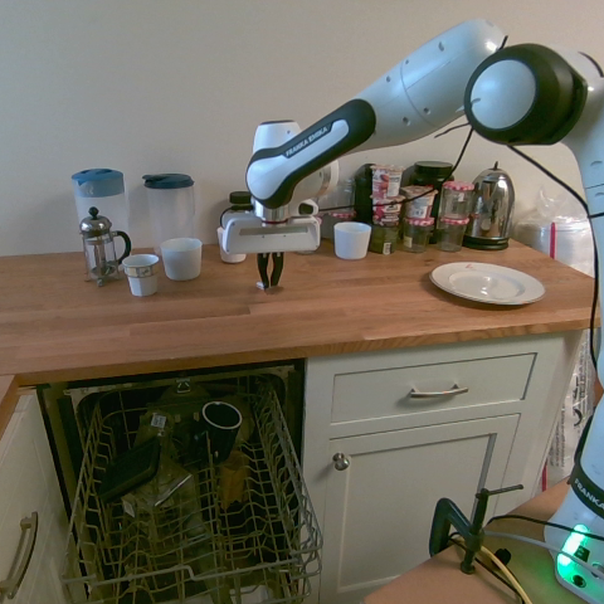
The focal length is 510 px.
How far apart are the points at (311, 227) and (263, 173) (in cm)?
23.3
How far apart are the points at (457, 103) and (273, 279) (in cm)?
52.0
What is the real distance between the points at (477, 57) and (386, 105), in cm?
12.7
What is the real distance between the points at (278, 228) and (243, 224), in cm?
7.4
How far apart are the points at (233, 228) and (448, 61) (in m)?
0.49
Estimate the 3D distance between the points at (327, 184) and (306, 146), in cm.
13.8
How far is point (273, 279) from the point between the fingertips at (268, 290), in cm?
3.2
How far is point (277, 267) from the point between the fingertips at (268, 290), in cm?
6.0
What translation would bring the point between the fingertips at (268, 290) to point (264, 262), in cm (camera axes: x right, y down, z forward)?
-0.9, -5.6, -4.4
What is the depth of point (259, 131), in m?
0.93
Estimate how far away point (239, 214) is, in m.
1.00
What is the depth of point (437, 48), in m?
0.64
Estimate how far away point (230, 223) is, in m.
0.99
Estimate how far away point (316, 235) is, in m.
1.04
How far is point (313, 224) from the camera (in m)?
1.02
